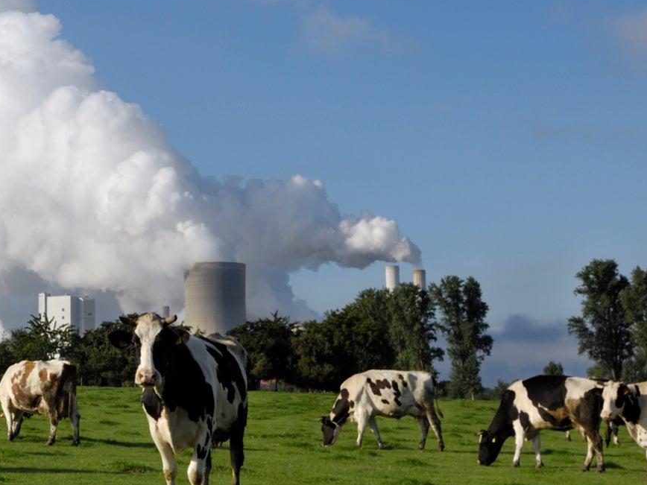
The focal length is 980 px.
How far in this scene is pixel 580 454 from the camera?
101ft

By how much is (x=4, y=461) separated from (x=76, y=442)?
16.7 feet

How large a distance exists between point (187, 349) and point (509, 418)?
1622cm

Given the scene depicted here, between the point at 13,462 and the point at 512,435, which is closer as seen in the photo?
the point at 13,462

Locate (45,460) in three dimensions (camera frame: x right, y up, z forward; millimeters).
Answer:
(-6718, -5291, 23634)

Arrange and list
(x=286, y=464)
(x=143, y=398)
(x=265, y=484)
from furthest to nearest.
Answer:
1. (x=286, y=464)
2. (x=265, y=484)
3. (x=143, y=398)

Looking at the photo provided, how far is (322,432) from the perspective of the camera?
32682mm

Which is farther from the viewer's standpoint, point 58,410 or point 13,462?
point 58,410

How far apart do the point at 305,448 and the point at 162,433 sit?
638 inches

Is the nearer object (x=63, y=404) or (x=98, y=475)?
(x=98, y=475)

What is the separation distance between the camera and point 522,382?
28.8 meters

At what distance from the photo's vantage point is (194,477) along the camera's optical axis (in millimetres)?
13871

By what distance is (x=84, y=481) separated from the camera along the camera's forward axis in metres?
19.6

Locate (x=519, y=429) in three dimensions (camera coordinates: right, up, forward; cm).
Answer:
(554, -529, 2806)

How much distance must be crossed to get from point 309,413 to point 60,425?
13.5 meters

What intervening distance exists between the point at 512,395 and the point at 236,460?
14634 mm

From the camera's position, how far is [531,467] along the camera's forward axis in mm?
27129

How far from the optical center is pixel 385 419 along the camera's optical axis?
147ft

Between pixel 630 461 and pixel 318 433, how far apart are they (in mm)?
11255

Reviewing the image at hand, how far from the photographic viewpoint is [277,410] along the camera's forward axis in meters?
45.5

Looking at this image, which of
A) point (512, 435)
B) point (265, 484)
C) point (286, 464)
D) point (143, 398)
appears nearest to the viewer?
point (143, 398)

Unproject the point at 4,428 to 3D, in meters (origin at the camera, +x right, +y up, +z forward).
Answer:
(-10.68, -6.21, 32.58)

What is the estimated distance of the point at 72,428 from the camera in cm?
3053
